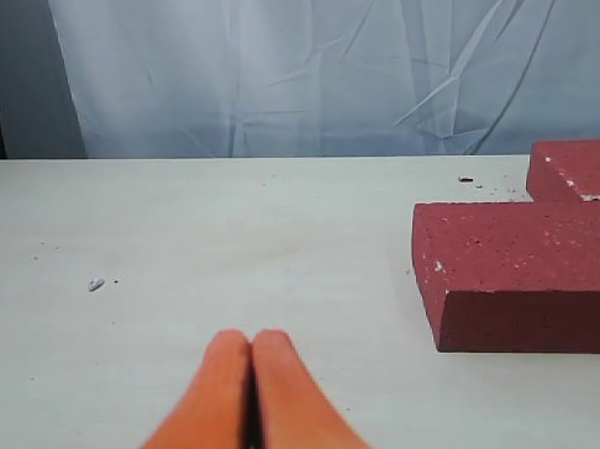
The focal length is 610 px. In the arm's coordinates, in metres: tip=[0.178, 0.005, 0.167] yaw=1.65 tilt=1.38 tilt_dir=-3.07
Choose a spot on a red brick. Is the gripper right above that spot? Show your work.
Red brick: pixel (536, 271)
Spot straight below the gripper: below the image
Error right in the image: about 0.188 m
Error up in the image: about 0.233 m
Image right, in the arm's axes = (cos(yaw), sin(yaw)) = (cos(1.65), sin(1.65)) = (-0.079, 0.997)
Image up, in the arm's axes = (-sin(yaw), cos(yaw)) = (-0.997, -0.079)
Move = error right * image right + error up * image up = 0.188 * (-0.079, 0.997) + 0.233 * (-0.997, -0.079) = (-0.247, 0.169) m
Goal = tip + move = (0.178, 0.005) + (-0.247, 0.169) = (-0.069, 0.174) m
Distance to move = sqrt((-0.247)^2 + 0.169^2) = 0.299 m
Lined up (within 0.02 m)? 0.299 >= 0.02, so no
